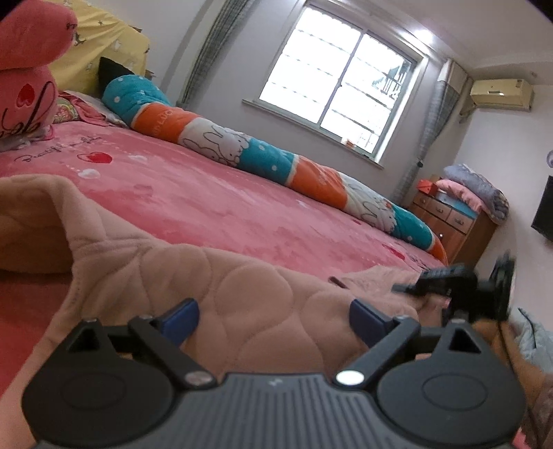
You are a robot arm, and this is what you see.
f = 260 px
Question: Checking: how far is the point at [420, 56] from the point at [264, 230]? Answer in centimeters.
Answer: About 270.9cm

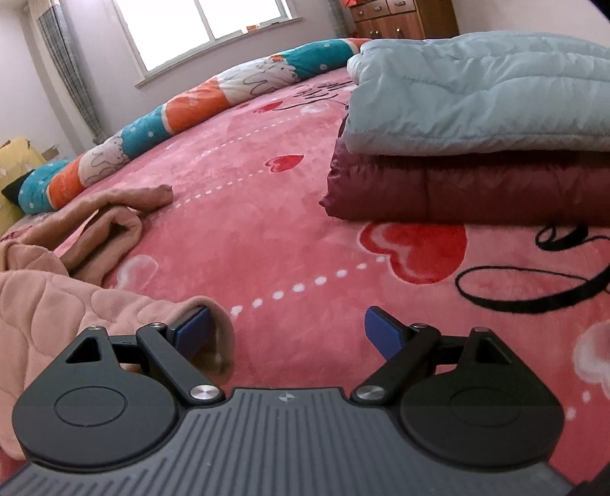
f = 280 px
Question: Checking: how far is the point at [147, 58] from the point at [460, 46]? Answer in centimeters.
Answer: About 249.1cm

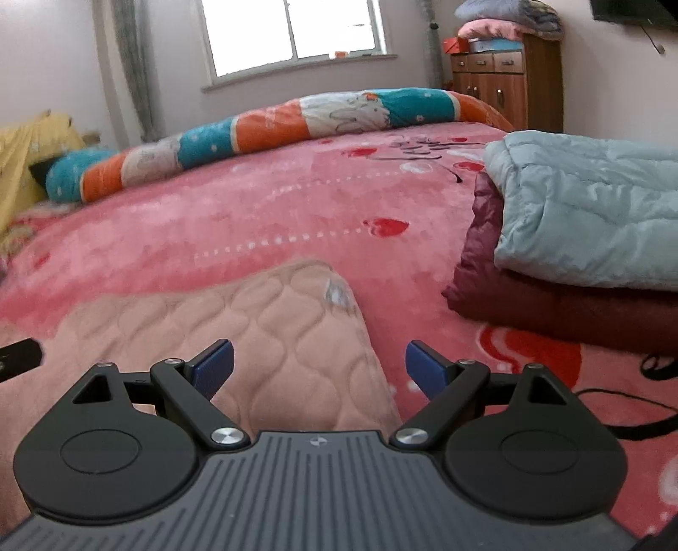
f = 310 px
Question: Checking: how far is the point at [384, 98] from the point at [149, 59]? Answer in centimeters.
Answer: About 204.7cm

